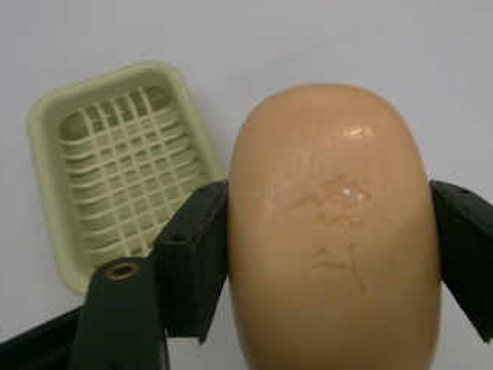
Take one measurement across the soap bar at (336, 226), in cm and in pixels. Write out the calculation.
True span ~ 5.2 cm
Edges: (228, 226), (435, 226)
Span in pixels = 435 - 228 = 207 px
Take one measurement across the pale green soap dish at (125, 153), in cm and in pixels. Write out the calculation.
True span ~ 8.5 cm
Edges: (43, 203), (205, 128)
Span in pixels = sqrt((205 - 43)**2 + (203 - 128)**2) = 179 px
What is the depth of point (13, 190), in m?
0.194
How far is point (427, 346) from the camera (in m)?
0.080
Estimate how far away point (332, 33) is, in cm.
25.2
